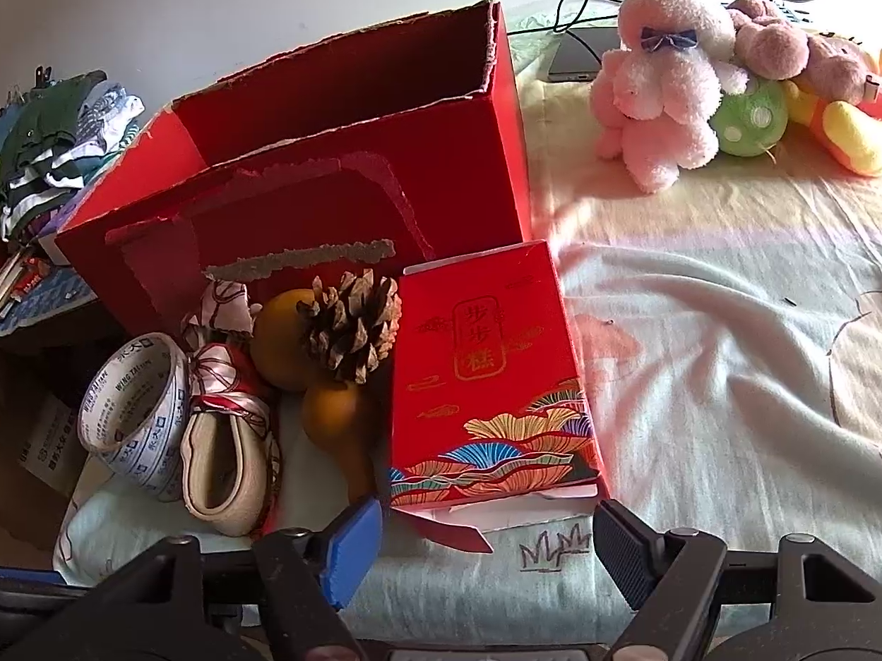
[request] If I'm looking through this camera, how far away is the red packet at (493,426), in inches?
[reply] 7.7
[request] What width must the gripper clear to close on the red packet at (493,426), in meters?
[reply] 0.075
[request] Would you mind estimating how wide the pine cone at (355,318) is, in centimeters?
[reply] 3.9
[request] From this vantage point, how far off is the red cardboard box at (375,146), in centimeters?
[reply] 20.8
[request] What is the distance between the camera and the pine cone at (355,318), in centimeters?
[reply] 21.8
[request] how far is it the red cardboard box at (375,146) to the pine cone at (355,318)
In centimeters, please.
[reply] 7.6
